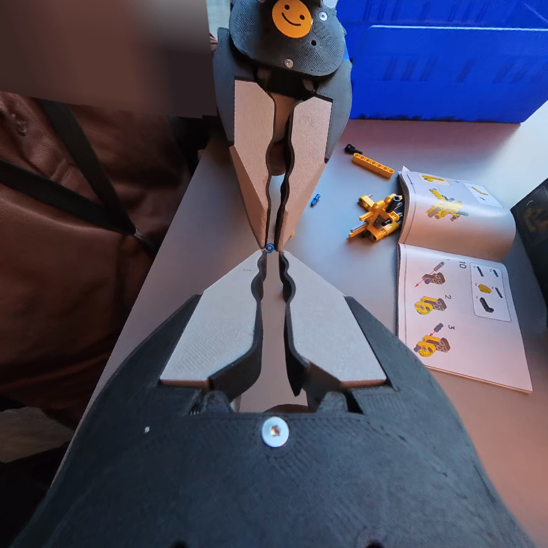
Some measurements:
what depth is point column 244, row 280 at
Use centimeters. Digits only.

10.5

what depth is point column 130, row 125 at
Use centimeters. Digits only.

23.2

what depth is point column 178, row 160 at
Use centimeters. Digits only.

29.5

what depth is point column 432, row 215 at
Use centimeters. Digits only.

23.1

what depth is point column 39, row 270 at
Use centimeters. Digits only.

17.1

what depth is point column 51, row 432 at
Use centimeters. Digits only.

79.4

